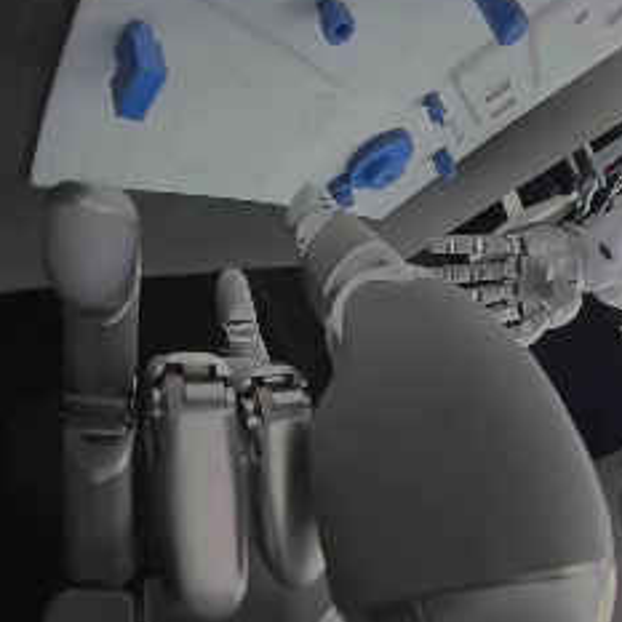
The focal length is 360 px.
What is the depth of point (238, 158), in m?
0.214
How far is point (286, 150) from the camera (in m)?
0.232
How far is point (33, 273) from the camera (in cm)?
20.0
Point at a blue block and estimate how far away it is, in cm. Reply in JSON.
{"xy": [137, 57], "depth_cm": 9.8}
